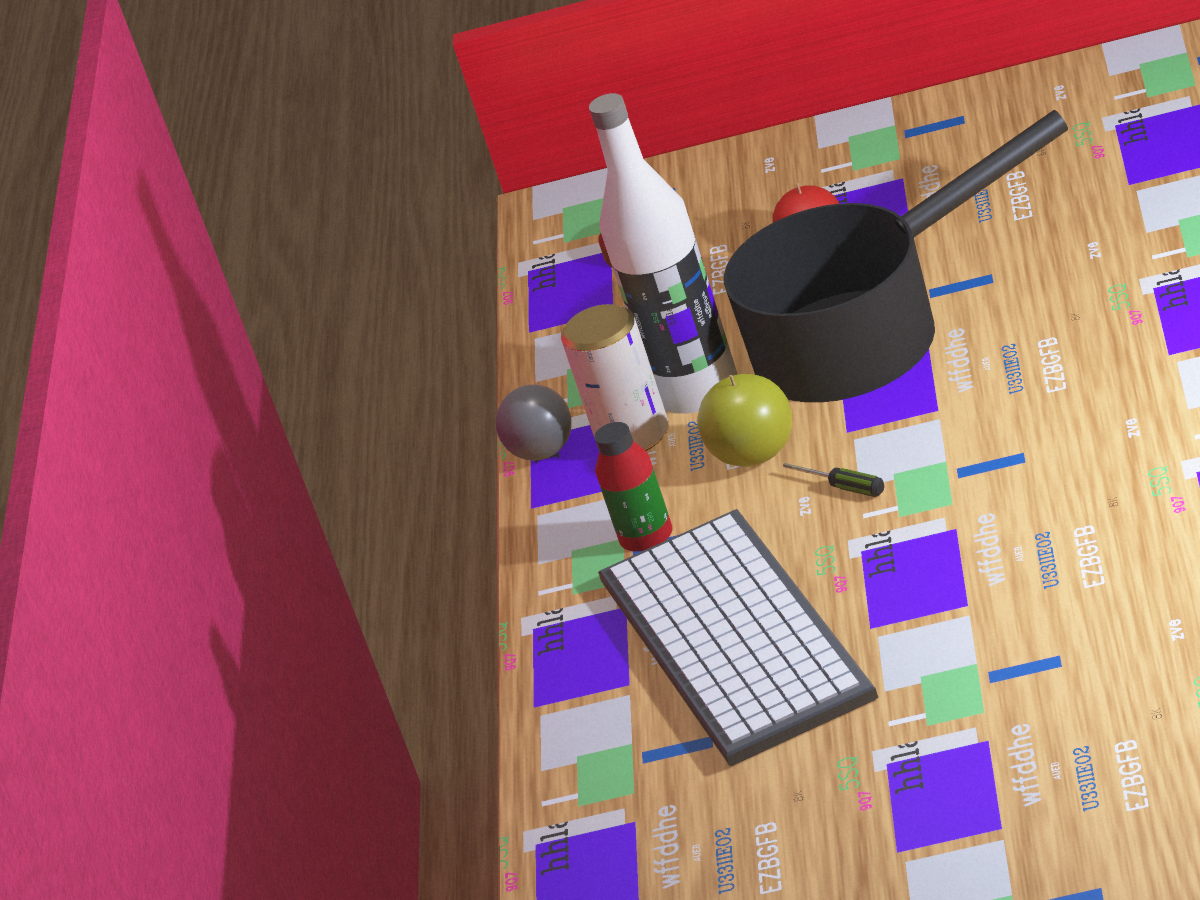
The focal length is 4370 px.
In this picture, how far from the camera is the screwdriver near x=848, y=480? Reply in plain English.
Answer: The depth is 3.66 m.
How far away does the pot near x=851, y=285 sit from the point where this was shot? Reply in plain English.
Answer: 3.91 m from the camera.
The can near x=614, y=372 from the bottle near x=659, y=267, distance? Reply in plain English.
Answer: About 0.10 m, straight-line.
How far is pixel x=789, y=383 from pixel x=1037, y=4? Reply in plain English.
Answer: roughly 0.64 m
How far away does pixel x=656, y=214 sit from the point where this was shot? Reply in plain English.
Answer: Somewhere near 3.73 m.
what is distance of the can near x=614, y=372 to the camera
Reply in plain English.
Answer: Somewhere near 3.76 m.
